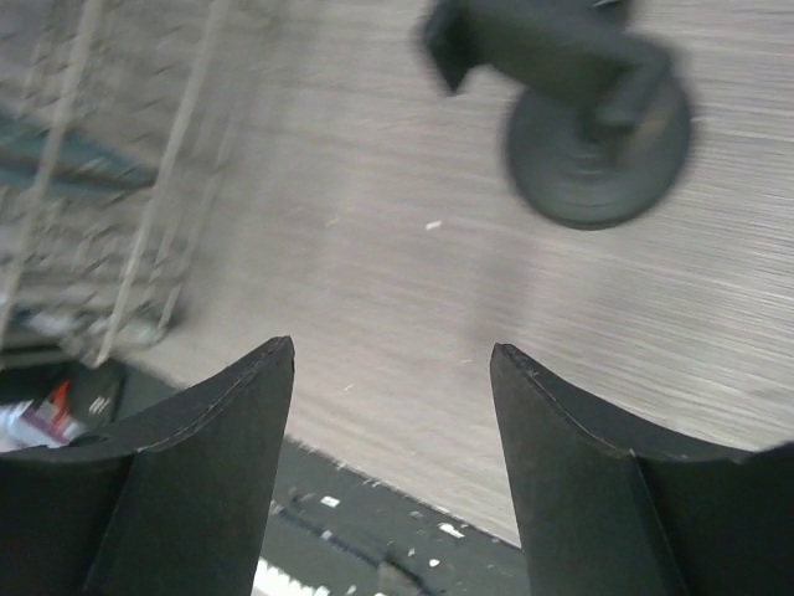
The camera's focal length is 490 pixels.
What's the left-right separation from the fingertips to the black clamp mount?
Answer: Right by 10.6 centimetres
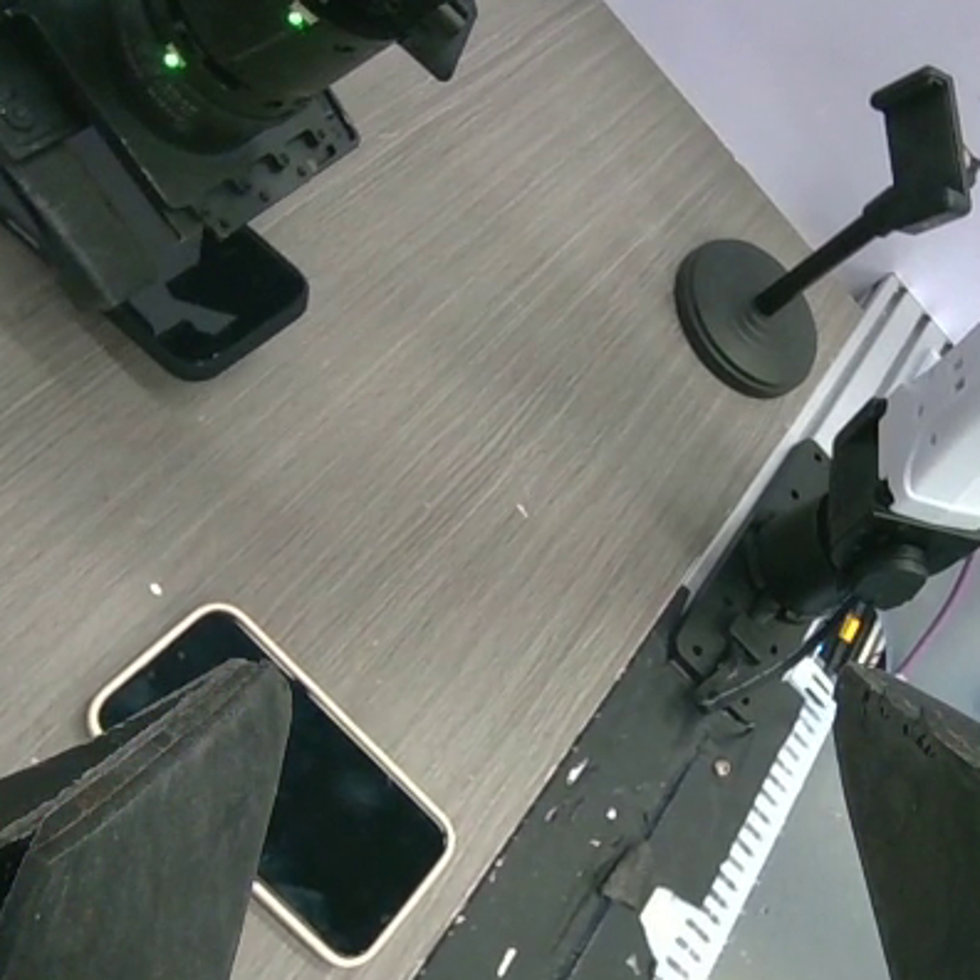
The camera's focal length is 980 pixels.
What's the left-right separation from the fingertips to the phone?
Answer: Left by 8.7 centimetres
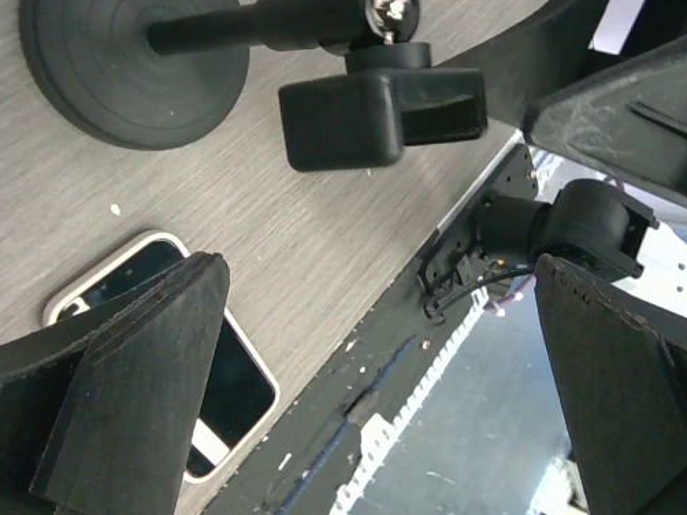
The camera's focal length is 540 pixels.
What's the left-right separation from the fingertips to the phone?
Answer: Left by 9.2 centimetres
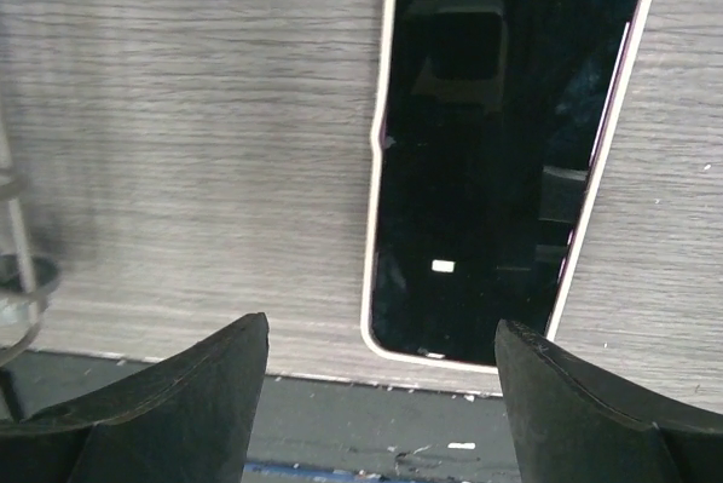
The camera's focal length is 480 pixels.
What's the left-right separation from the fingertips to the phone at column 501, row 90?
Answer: Right by 3.8 centimetres
